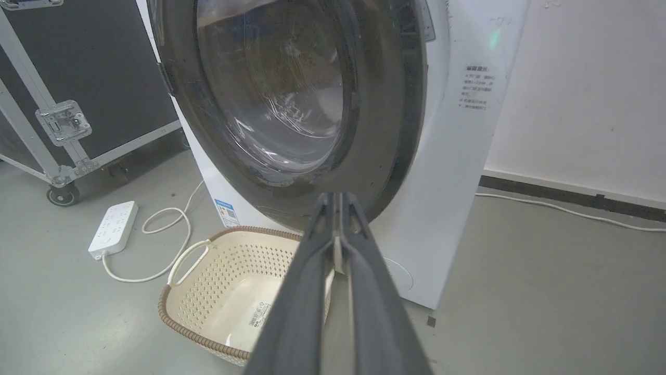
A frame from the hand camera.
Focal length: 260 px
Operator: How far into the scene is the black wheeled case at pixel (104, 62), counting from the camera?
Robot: 88.9 centimetres
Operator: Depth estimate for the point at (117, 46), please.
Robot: 91.7 centimetres
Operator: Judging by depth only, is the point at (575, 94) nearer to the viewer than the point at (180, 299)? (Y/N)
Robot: N
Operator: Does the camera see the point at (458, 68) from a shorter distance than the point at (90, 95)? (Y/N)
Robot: Y
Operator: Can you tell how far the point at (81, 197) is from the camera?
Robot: 103.3 centimetres
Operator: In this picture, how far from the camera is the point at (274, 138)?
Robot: 48.6 centimetres
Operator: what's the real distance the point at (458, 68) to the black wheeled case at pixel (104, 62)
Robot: 119.4 centimetres
